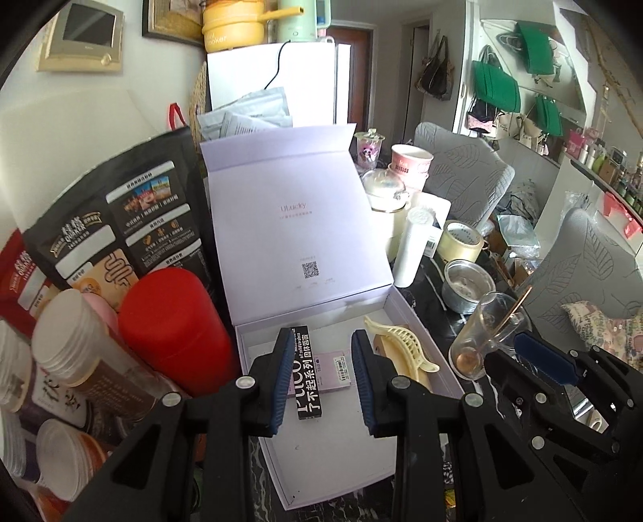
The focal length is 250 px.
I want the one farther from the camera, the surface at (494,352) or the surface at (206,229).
surface at (206,229)
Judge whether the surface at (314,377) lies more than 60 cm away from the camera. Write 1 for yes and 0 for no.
0
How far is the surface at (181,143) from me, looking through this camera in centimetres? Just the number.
22
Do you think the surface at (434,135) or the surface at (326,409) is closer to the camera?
surface at (326,409)
